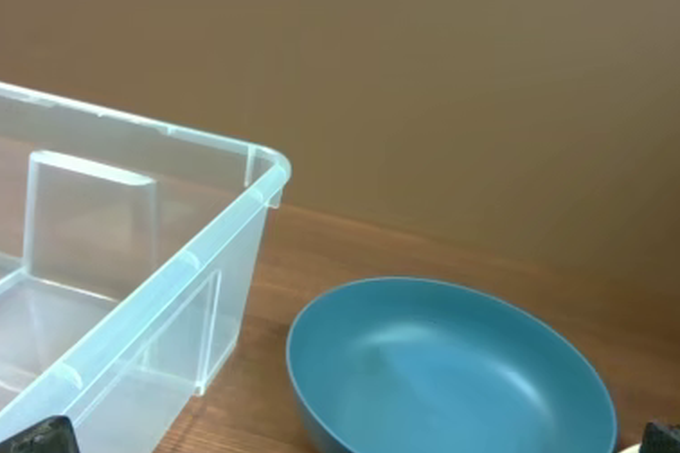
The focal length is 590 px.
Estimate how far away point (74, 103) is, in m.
0.392
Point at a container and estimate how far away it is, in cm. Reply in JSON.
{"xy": [33, 223], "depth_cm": 40.6}
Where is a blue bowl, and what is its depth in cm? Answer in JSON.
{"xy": [457, 403], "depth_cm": 39.7}
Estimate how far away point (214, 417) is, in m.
0.342
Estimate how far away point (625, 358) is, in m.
0.489
